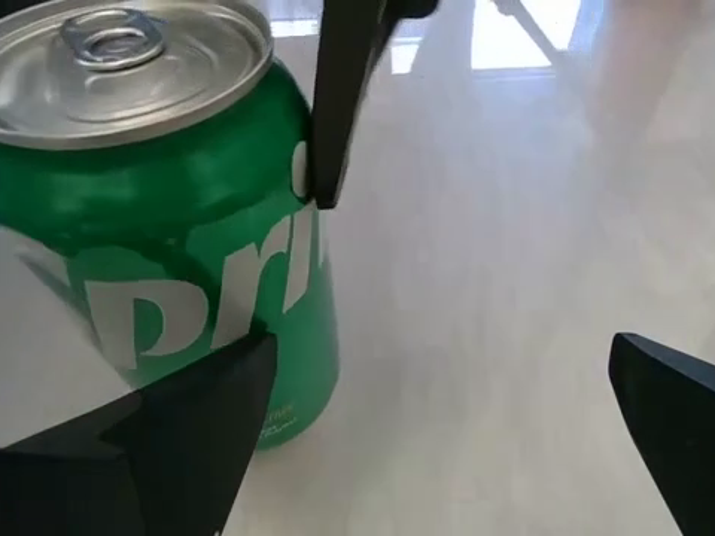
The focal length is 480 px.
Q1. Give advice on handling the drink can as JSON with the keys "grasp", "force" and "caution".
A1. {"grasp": "close the fingers around the sides of the body", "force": "gentle but firm", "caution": "keep it upright and avoid pulling on the tab or denting the thin metal"}

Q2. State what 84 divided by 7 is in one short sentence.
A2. 84 divided by 7 is 12.

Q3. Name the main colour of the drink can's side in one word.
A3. Green

Q4. Along the viewing direction, how far away is point 23,262? Round it.
A4. ~22 cm.

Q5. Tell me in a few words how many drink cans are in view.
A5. Just one can

Q6. Say how much deeper point 678,304 sits than the green can seen at 155,224. Round it.
A6. ~11 cm.

